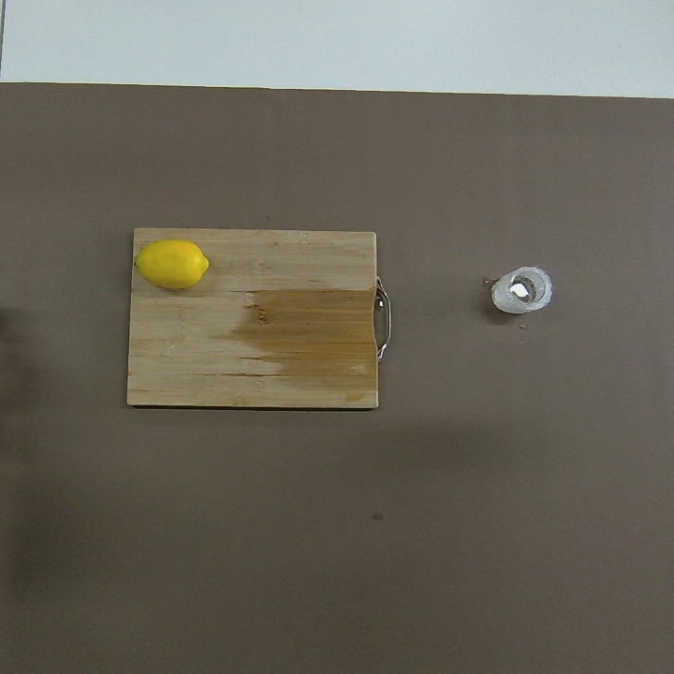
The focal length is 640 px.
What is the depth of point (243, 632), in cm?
82.4
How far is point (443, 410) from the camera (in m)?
0.871
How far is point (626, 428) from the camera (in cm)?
86.5
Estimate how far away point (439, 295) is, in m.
0.893
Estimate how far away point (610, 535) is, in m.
0.852
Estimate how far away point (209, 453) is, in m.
0.856
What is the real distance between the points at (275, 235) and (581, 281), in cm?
43.1
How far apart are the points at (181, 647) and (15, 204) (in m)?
0.637
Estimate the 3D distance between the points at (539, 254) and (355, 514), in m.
0.442
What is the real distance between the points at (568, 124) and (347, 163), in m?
0.326
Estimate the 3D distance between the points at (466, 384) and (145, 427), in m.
0.440
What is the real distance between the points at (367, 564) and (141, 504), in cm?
30.8
